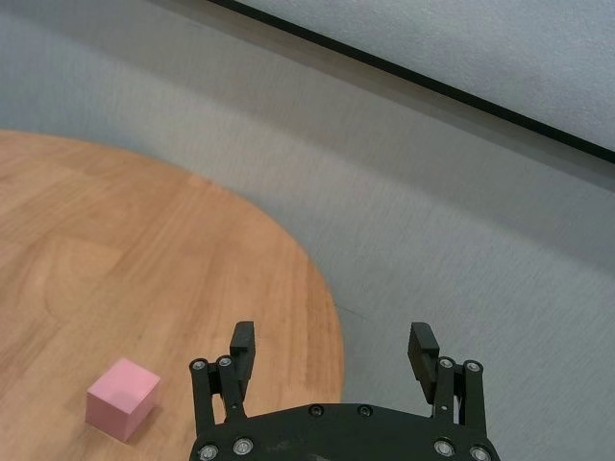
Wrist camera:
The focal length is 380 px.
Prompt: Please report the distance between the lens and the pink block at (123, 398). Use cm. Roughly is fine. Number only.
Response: 22

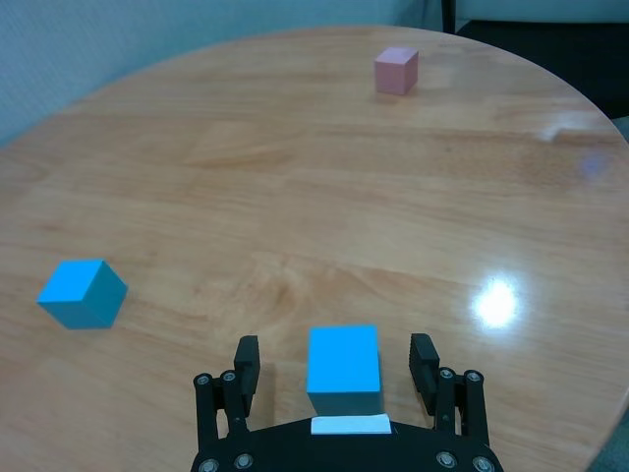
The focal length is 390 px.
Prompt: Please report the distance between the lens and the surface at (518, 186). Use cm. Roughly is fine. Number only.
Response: 26

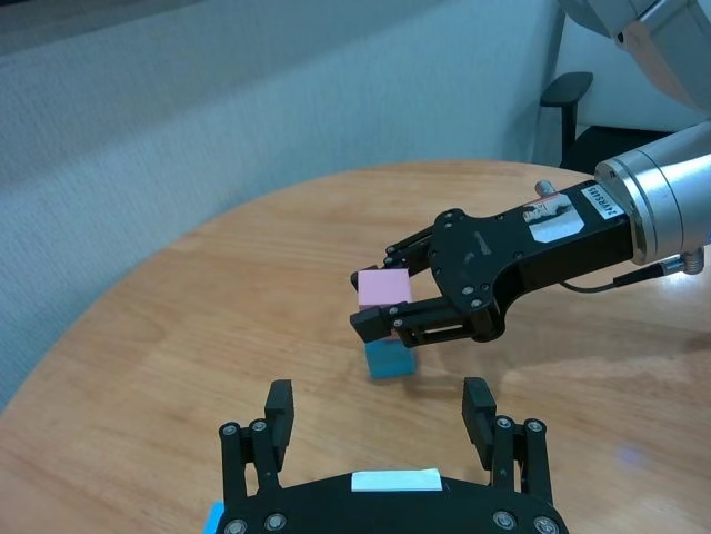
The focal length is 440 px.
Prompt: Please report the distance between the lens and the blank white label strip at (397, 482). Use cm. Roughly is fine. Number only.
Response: 11

